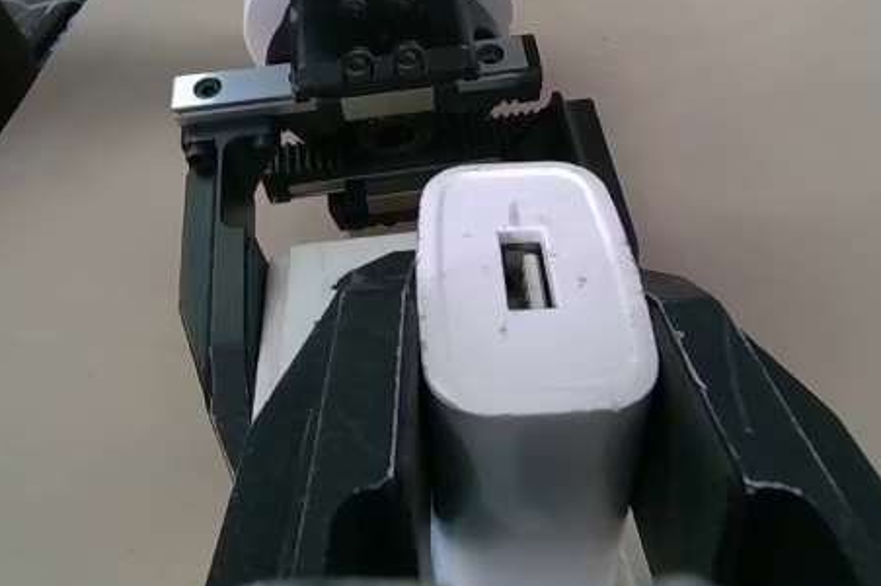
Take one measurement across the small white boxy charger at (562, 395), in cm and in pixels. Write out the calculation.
Real size ≈ 2.0 cm
Edges: (431, 403), (649, 391)
Size in the image = sqrt((649 - 431)^2 + (403 - 391)^2) = 218 px
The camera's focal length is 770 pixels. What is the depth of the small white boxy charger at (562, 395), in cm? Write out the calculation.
Distance = focal length * real size / size in the image = 770 * 2.0 / 218 = 7.1 cm
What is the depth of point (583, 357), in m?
0.072
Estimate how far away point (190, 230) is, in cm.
14.0
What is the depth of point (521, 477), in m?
0.073
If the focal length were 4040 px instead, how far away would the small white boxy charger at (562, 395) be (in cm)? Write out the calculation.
Distance = focal length * real size / size in the image = 4040 * 2.0 / 218 = 37.1 cm
